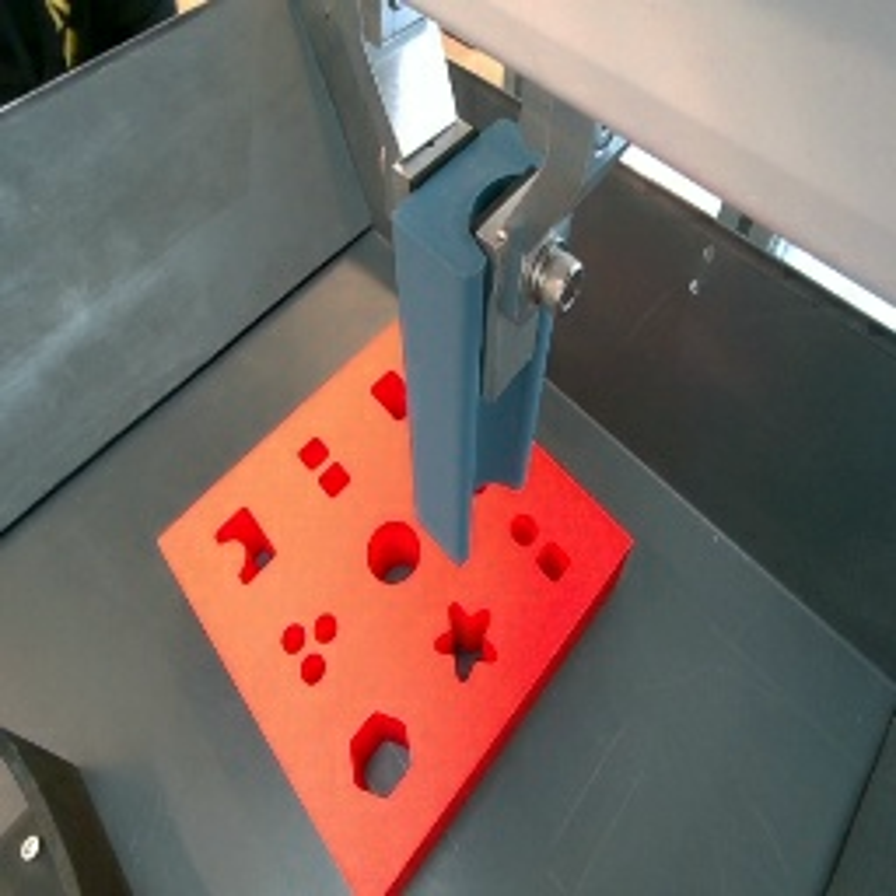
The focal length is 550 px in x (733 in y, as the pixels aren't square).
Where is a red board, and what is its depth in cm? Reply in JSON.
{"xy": [348, 631], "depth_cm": 33.6}
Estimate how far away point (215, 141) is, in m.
0.504
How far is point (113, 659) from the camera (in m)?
0.385
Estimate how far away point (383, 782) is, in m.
0.335
